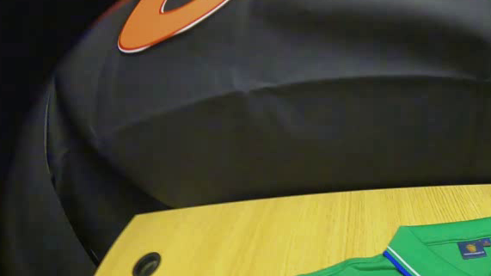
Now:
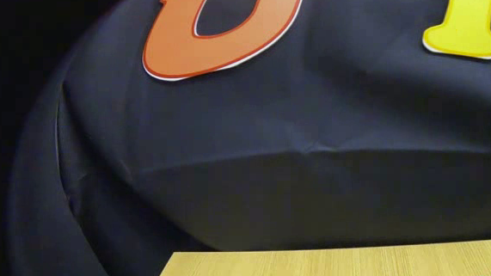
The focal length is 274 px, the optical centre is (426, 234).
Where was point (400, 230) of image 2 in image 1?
[357, 173]
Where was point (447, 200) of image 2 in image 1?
[408, 135]
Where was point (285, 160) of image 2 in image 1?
[230, 102]
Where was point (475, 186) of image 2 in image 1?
[440, 117]
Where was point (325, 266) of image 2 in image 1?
[271, 216]
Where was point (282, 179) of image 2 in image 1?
[228, 123]
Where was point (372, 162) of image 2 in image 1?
[317, 95]
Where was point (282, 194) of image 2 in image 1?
[229, 139]
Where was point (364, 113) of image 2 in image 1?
[306, 46]
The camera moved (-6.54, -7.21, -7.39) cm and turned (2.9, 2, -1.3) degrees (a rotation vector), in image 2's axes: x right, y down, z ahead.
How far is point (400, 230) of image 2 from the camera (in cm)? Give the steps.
Same point in image 1: (357, 173)
Lens distortion: too large to triangulate
Estimated depth ≈ 44.3 cm
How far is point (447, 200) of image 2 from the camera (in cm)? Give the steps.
Same point in image 1: (408, 135)
Lens distortion: too large to triangulate
Estimated depth ≈ 42.2 cm
